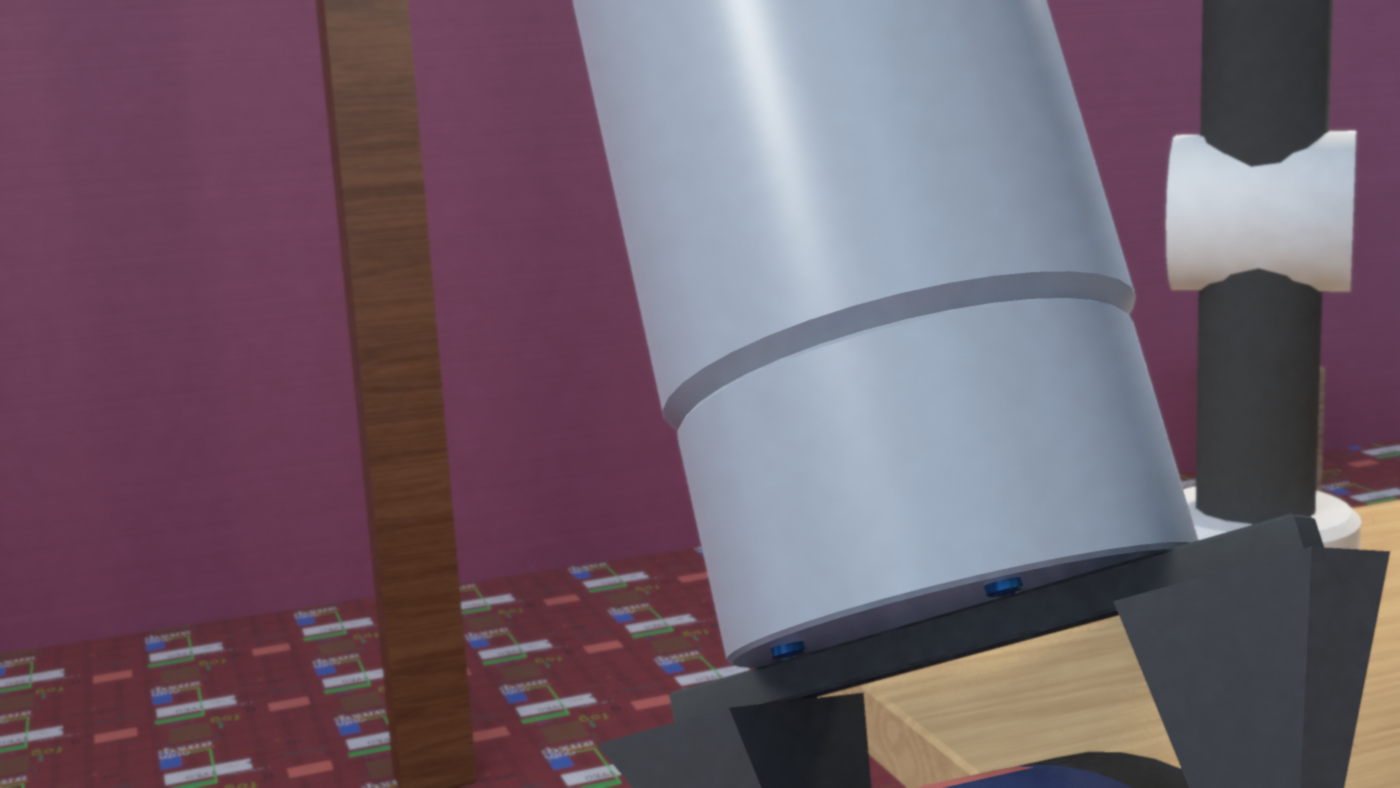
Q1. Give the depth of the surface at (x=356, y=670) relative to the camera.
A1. Along the camera's viewing axis, the surface at (x=356, y=670) is 2.77 m out.

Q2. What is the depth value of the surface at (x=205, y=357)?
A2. Along the camera's viewing axis, the surface at (x=205, y=357) is 2.95 m out.

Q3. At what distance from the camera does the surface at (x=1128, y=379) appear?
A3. Looking through the camera, the surface at (x=1128, y=379) is about 0.23 m away.

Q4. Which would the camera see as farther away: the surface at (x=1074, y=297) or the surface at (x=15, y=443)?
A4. Comparing the surface at (x=15, y=443) and the surface at (x=1074, y=297), the more distant object is the surface at (x=15, y=443).

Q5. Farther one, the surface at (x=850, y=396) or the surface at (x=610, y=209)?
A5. Between the surface at (x=850, y=396) and the surface at (x=610, y=209), the object deeper in the scene is the surface at (x=610, y=209).

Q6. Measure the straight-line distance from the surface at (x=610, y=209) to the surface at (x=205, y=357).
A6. As the crow flies, the surface at (x=610, y=209) to the surface at (x=205, y=357) is 0.79 m.

